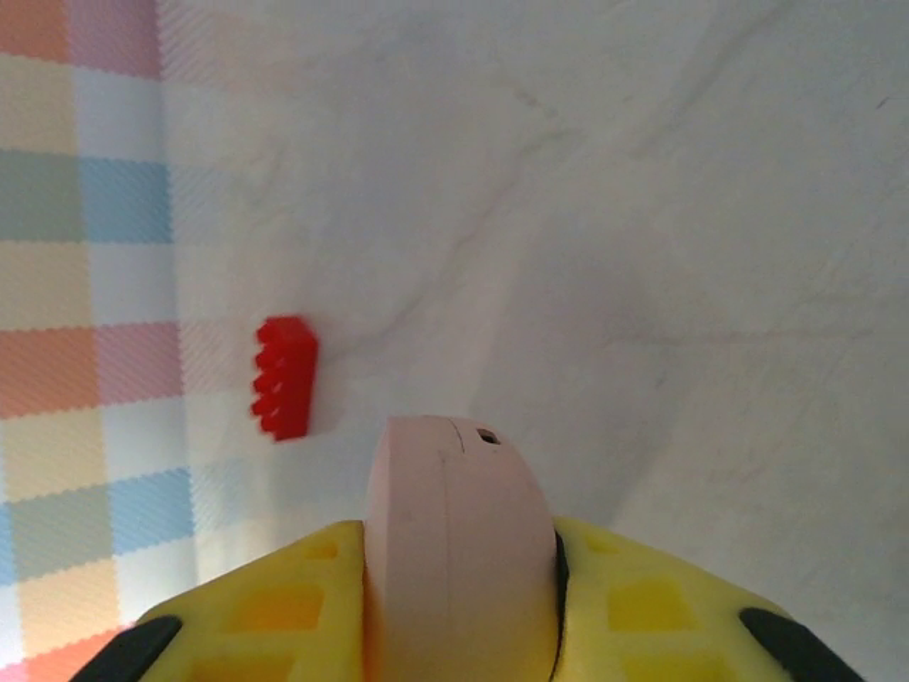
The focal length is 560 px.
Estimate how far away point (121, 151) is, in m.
0.586
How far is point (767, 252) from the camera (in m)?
0.112
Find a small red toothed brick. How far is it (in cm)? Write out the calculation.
Position in the image: (283, 375)
Opposite edges: (279, 441), (289, 316)
Size in pixels = √((289 - 279)² + (441 - 316)²) = 125 px
Real size ≈ 6.9 cm
Distance from the camera = focal length × real size / size in pixels = 560 × 6.9 / 125 = 30.9 cm
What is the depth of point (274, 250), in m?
0.336
